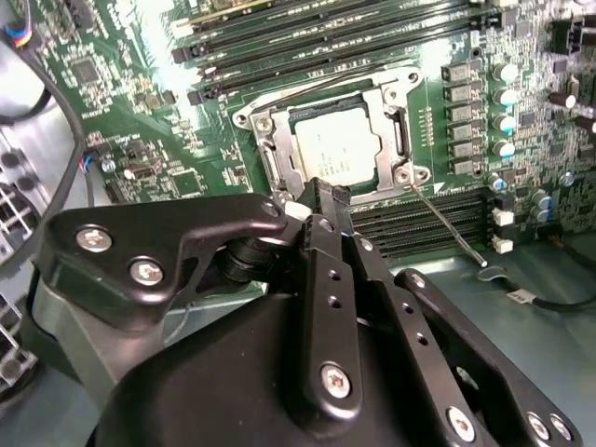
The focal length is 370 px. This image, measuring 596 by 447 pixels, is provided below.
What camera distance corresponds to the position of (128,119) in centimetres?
20.8

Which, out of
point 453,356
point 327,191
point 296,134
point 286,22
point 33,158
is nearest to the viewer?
point 453,356

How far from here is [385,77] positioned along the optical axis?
0.19 m

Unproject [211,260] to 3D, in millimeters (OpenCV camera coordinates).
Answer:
(-25, 11, 107)

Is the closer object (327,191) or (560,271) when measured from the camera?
(327,191)

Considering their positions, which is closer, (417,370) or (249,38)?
(417,370)

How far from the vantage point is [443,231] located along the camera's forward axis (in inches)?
9.18

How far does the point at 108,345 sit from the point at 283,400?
33mm

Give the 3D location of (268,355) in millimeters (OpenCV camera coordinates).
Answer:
(-5, 26, 71)

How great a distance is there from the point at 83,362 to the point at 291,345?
3.8 cm

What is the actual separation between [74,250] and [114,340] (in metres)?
0.02

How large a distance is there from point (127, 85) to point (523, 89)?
0.21 metres

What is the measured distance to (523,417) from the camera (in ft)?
0.26

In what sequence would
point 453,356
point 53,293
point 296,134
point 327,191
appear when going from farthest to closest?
point 296,134 → point 327,191 → point 453,356 → point 53,293

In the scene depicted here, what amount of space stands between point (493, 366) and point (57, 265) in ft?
0.33

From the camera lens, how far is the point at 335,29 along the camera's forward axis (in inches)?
7.06

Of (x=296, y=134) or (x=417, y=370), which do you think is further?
(x=296, y=134)

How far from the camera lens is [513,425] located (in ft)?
0.26

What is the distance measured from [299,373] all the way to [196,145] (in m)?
0.18

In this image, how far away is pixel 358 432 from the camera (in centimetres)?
6.4

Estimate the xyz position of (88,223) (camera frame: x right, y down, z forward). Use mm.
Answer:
(-42, 0, 73)

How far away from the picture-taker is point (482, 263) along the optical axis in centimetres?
23.1

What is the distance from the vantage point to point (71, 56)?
7.58 inches
